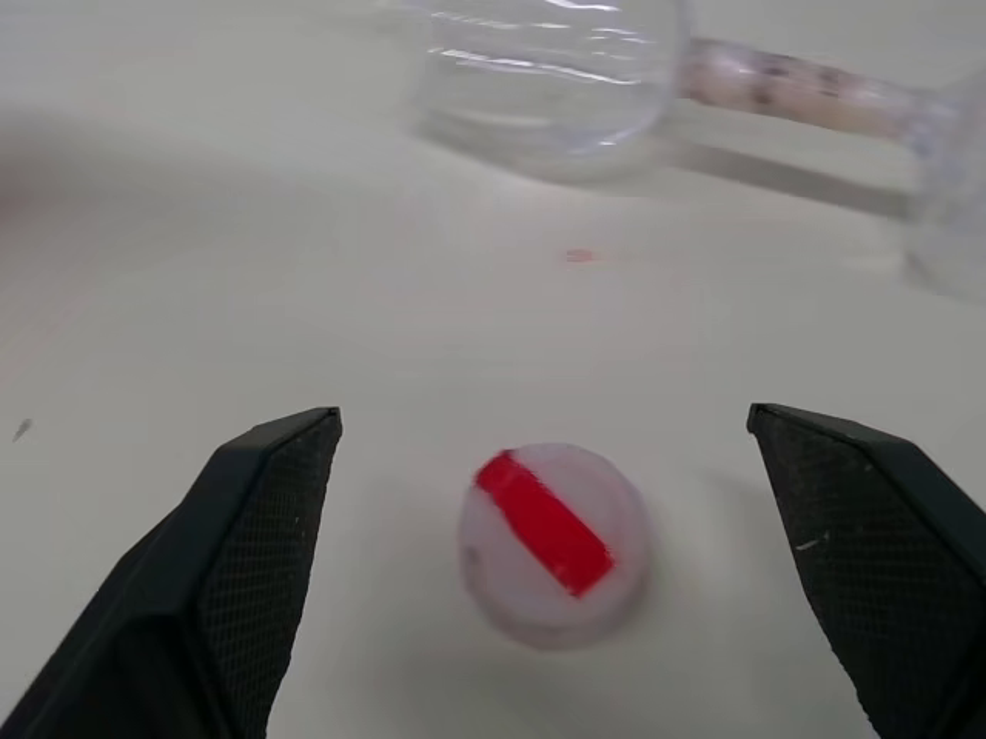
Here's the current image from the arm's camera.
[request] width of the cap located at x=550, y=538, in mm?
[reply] Probably around 37 millimeters.
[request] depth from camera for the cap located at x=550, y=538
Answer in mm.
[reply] Looks like 115 millimeters.
